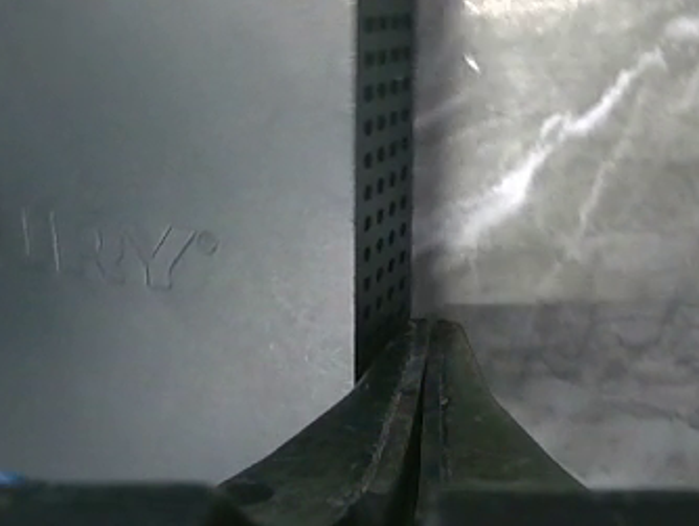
In this image, the depth of pixel 298,53 is roughly 0.118 meters.
Given pixel 118,275 and pixel 300,493, the farther one from the lens is pixel 118,275.
Seen from the camera, pixel 465,407 lies at a depth of 0.101 meters.
